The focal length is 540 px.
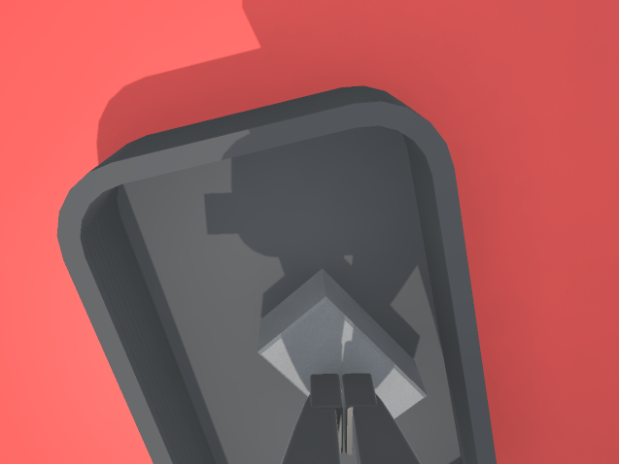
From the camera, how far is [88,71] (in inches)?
6.63

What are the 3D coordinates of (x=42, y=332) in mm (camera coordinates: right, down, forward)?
(-98, 37, 201)

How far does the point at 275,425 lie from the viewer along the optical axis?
216 millimetres

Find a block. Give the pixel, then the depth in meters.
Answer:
(336, 344), 0.176 meters

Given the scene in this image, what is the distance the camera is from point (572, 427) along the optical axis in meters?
0.225

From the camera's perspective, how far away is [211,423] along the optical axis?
21.4 centimetres

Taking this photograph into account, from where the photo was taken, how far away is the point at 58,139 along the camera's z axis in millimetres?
176

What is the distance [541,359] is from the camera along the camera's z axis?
21.2 centimetres

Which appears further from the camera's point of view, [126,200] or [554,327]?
[554,327]

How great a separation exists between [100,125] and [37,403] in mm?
114

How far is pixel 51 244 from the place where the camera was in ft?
0.618

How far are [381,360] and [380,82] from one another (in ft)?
0.295

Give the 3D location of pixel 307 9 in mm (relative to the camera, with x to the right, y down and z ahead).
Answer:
(-1, -67, 164)

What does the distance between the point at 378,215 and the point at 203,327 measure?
0.075 meters

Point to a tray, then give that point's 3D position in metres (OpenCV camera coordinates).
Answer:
(257, 244), at (-0.018, 0.004, 0.187)

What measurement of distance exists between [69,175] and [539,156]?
6.17 inches

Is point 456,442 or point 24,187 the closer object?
point 24,187

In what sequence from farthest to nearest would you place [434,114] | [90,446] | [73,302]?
[90,446] → [73,302] → [434,114]

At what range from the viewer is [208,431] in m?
0.216
